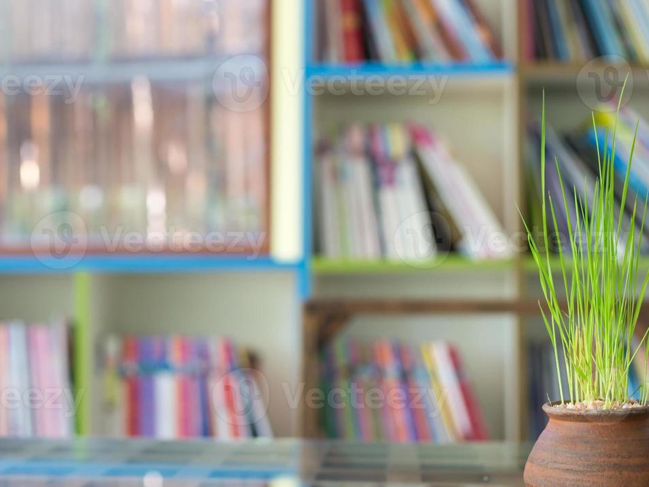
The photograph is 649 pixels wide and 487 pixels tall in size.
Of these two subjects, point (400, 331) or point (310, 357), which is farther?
point (400, 331)

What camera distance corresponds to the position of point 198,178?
231 cm

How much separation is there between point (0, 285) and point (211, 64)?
87cm

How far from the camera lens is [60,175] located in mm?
2318

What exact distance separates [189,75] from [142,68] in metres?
0.12

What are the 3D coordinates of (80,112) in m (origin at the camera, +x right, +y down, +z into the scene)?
(-0.61, -0.33, 2.33)

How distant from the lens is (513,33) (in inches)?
86.9

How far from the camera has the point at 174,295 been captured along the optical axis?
255 centimetres

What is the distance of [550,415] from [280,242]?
57.4 inches

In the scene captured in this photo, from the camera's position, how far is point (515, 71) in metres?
2.19

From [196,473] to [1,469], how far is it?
22 centimetres

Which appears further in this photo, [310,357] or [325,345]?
[325,345]

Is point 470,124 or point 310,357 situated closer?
point 310,357

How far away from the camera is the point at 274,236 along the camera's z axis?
2271mm

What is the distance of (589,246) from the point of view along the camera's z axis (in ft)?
2.93

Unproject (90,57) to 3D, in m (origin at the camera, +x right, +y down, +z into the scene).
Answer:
(-0.58, -0.46, 2.32)

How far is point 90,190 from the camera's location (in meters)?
2.31

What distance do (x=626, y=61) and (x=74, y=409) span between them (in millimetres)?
1564

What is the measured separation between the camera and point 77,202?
231cm

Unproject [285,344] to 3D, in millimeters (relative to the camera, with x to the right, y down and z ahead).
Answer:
(-106, 269, 2499)

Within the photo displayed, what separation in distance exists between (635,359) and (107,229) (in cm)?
129
